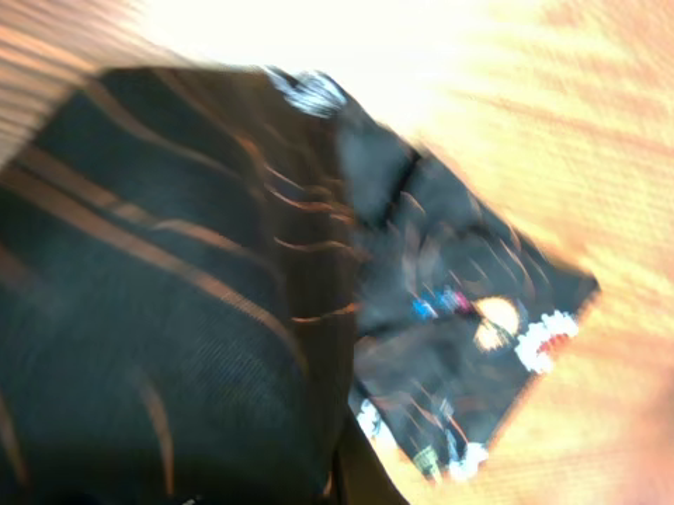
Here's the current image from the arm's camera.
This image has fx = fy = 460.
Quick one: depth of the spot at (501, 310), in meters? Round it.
Approximately 0.33 meters.
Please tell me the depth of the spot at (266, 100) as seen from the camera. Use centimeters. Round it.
21 centimeters.
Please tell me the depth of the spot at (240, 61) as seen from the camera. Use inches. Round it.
8 inches or so.
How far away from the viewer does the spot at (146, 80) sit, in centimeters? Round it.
Estimated at 19 centimeters.
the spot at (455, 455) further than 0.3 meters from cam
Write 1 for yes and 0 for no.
1
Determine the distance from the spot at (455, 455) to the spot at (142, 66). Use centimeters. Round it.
The distance is about 34 centimeters.
